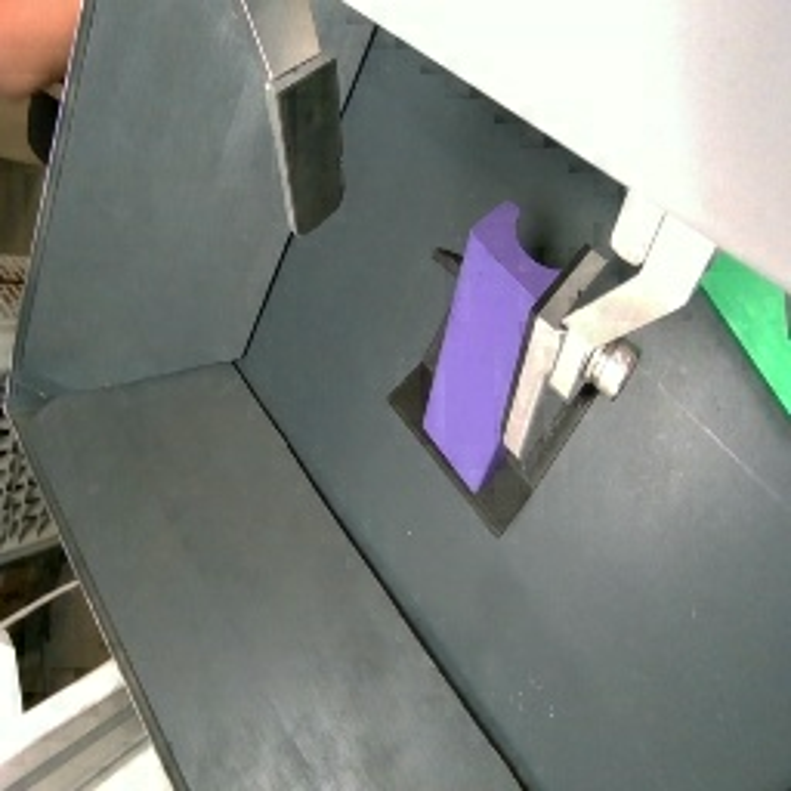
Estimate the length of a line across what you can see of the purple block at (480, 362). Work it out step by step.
Real size: about 14.5 cm
Edges: (450, 460), (518, 239)
Size in the image = sqrt((518 - 450)^2 + (460 - 239)^2) = 231 px
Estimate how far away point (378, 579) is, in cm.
45.5
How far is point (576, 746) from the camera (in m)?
0.368
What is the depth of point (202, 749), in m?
0.397
